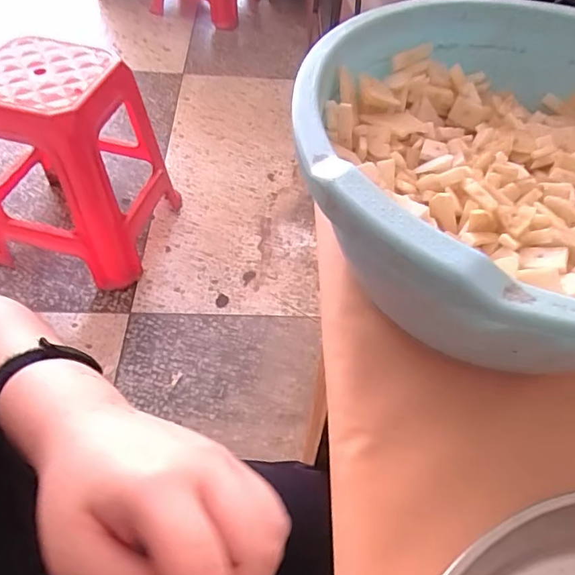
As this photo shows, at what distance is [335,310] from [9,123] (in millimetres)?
874

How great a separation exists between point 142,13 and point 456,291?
2171mm

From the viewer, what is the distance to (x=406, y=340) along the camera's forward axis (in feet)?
1.411

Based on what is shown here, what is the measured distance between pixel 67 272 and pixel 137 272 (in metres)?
0.180

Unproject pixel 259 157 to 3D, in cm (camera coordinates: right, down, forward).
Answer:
(-8.3, -39.8, 155.9)

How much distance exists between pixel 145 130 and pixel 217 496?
45.60 inches

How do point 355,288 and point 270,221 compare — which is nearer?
point 355,288

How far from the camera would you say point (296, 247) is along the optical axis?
54.12 inches

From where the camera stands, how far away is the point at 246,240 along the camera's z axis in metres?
1.379

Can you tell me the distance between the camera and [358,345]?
1.413 ft

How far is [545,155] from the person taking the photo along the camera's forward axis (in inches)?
17.56

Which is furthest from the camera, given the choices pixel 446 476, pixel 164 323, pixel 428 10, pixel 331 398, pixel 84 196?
pixel 164 323

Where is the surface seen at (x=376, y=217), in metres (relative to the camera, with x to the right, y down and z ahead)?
(0.049, -0.039, 0.282)

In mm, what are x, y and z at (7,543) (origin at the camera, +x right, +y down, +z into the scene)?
(-200, 183, 375)

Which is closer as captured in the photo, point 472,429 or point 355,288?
point 472,429

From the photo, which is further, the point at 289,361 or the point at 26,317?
the point at 289,361

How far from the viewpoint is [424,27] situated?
0.482 metres

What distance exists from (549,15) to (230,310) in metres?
0.918

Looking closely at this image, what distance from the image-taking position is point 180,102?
1711 mm

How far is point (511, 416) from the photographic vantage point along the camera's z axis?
0.375m

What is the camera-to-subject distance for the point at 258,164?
5.035 ft

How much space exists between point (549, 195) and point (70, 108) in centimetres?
88.2

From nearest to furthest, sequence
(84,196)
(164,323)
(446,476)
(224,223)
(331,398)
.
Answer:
1. (446,476)
2. (331,398)
3. (84,196)
4. (164,323)
5. (224,223)
